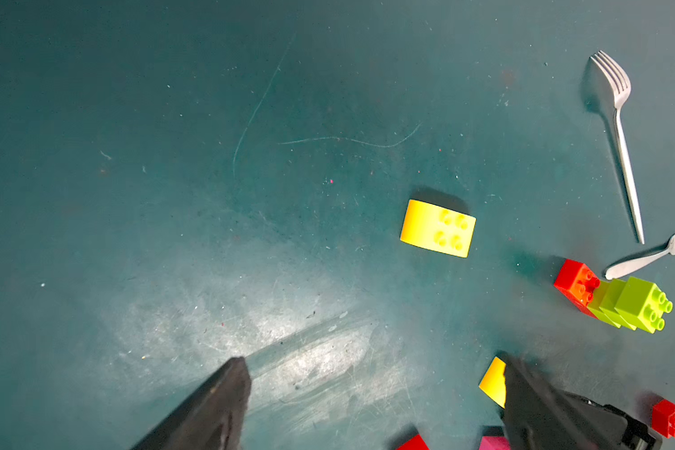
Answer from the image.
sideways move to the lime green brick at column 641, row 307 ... right: 22.1 cm
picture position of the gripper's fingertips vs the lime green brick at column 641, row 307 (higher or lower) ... lower
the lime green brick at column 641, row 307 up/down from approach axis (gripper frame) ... down: 9.6 cm
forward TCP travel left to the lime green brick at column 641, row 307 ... 12.8 cm
